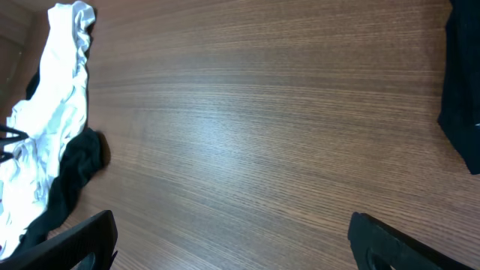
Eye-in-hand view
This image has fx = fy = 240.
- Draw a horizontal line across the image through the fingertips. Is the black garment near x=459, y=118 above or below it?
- above
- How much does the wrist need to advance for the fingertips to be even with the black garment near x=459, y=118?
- 11.6 centimetres
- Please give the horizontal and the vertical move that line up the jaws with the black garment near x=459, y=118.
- 18.2 centimetres right, 0.0 centimetres up
